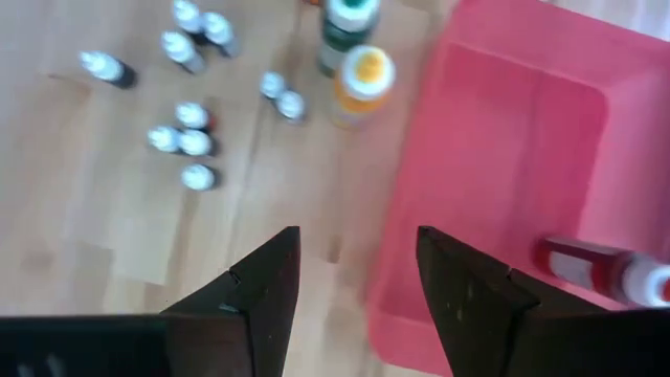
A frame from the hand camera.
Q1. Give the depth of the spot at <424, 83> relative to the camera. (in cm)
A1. 28.4 centimeters or so.

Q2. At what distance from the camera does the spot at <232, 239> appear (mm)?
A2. Depth: 273 millimeters.

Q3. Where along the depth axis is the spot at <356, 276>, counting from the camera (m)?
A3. About 0.280 meters.

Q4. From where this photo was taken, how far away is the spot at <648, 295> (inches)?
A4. The camera is 7.7 inches from the spot at <648, 295>.

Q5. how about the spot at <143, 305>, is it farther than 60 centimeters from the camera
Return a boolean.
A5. False

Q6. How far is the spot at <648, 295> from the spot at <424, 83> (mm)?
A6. About 204 millimeters.

